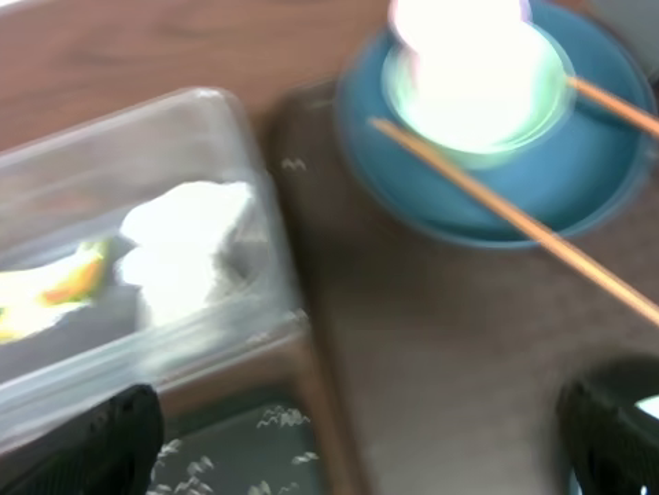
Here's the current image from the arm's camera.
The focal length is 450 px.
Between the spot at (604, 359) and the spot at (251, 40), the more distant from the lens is the spot at (251, 40).
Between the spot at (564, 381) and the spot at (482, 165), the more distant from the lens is the spot at (482, 165).
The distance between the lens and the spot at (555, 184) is 31.1 cm.
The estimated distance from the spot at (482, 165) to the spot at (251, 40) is 24.1 cm.
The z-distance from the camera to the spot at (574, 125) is 31.4 cm.
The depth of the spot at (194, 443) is 29.0 cm.
